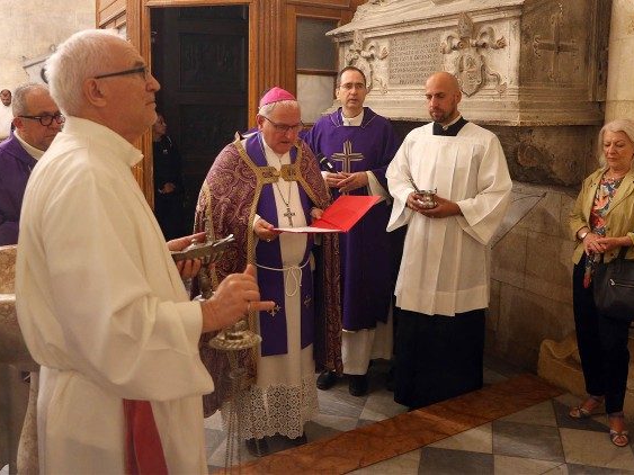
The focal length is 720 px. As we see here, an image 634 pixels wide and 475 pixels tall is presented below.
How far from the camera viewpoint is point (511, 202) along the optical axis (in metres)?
4.97

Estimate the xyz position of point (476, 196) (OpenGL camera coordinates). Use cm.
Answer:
(89, 23, -401)

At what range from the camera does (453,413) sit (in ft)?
13.3

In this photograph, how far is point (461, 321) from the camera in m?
4.21

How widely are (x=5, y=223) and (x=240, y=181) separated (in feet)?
3.57

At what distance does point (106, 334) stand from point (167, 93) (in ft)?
20.6

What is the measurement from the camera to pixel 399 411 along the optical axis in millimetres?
4249

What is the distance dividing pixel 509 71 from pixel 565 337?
5.63ft

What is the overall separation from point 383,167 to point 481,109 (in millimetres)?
752

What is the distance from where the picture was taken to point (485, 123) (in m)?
4.19

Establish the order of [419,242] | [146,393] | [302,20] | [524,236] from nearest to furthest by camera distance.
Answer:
[146,393] → [419,242] → [524,236] → [302,20]

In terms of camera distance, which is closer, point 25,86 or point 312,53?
point 25,86

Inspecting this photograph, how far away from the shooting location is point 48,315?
70.9 inches

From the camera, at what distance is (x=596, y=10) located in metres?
4.17

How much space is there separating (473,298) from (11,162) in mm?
2523

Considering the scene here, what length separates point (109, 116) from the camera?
1839mm

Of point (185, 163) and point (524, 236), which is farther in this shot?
point (185, 163)

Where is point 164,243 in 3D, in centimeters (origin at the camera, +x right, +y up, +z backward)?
(-38, -2, -185)

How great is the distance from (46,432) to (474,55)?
3.34m

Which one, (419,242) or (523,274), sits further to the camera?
(523,274)

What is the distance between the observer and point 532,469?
3.46 m

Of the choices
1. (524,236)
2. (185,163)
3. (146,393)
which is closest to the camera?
(146,393)

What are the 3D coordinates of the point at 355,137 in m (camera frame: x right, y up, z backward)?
(0.25, 0.65, -4.71)
